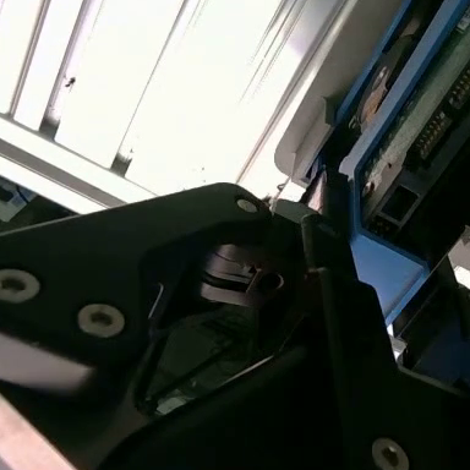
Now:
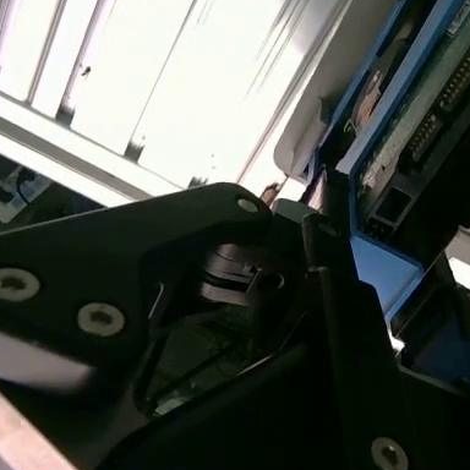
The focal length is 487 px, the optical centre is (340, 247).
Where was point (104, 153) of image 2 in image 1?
[90, 166]
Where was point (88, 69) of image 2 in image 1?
[73, 80]
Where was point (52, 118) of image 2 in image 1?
[35, 130]
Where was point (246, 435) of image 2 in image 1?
on the gripper
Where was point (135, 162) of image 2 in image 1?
[122, 175]
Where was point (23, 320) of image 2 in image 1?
on the gripper
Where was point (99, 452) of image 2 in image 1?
on the gripper
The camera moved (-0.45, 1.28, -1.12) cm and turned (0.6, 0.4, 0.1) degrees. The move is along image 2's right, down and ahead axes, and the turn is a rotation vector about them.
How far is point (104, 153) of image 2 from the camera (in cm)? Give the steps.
In image 1: (90, 166)
Lens distortion: small
Without the rotation = (90, 166) rotated by (-0.6, -0.4, -0.1) degrees = (86, 171)
Disparity in x = 86 - 104 = -18 px
Pixels from centre = 86 - 340 = -254 px
Depth = (focal length * move right - pixels from centre * move ahead) / disparity = (487 * (-0.45) - (-254) * (-1.12)) / (-18) = (-219.15 - 284.48) / (-18) = -503.63 / (-18) = 28.0 cm
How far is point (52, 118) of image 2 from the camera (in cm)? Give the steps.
In image 1: (35, 130)
Lens distortion: too large to triangulate
Estimated depth ~ 26.9 cm
